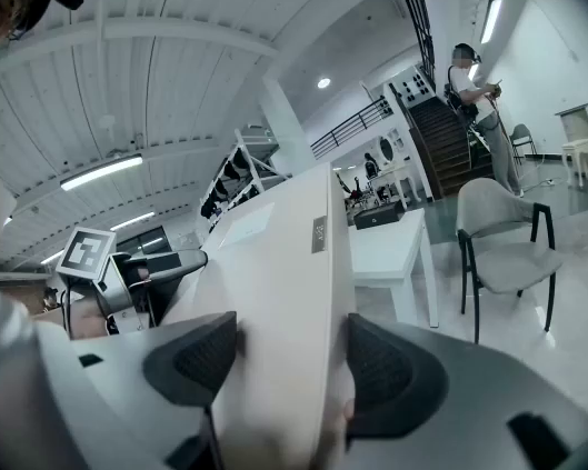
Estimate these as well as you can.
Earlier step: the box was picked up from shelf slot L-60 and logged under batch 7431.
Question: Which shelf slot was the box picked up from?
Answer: Slot L-60

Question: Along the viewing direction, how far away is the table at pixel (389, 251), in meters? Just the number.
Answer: 0.52

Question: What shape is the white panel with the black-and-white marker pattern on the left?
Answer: Roughly square

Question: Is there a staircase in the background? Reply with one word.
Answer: Yes

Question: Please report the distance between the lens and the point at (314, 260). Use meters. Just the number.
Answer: 0.11

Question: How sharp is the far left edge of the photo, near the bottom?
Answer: Blurry

